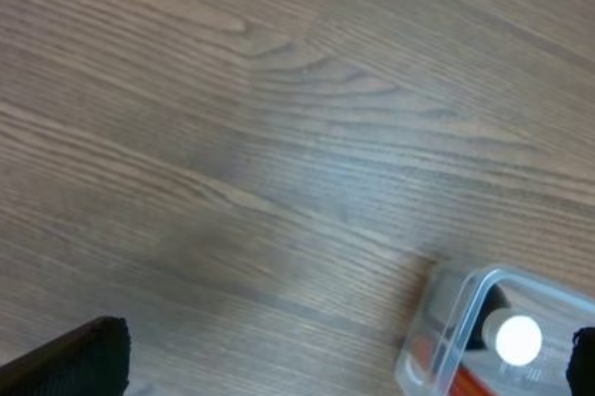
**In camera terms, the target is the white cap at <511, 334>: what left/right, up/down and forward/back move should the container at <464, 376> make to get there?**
Right by 2.3cm, up by 3.4cm and back by 2.0cm

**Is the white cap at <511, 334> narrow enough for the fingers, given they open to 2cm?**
No

